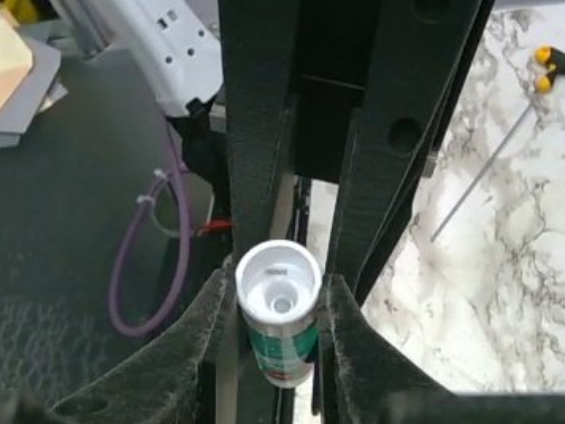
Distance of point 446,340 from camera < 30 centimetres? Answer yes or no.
no

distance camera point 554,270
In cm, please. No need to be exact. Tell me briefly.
Looking through the camera, point 554,270 is about 50 centimetres away.

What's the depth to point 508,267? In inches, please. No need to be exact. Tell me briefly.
The camera is separated from point 508,267 by 20 inches.

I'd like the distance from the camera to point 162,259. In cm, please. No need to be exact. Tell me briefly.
Relative to the camera, point 162,259 sits at a depth of 60 centimetres.

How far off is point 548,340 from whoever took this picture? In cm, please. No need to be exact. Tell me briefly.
Point 548,340 sits 47 centimetres from the camera.

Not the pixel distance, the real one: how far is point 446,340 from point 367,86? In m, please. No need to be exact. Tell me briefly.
The 3D distance between point 446,340 and point 367,86 comes to 0.38 metres.

